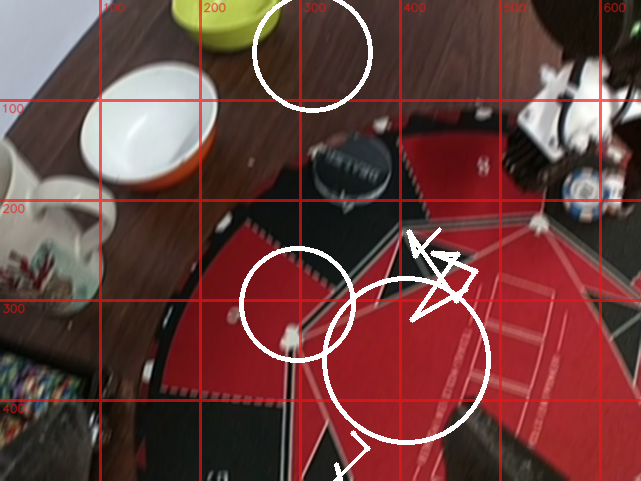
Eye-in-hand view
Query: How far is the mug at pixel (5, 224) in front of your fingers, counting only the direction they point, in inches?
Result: 6.1
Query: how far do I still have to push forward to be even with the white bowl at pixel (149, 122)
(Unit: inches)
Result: 13.2
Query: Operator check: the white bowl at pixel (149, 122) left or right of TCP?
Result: left
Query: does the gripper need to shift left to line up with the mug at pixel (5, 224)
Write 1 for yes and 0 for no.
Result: 1
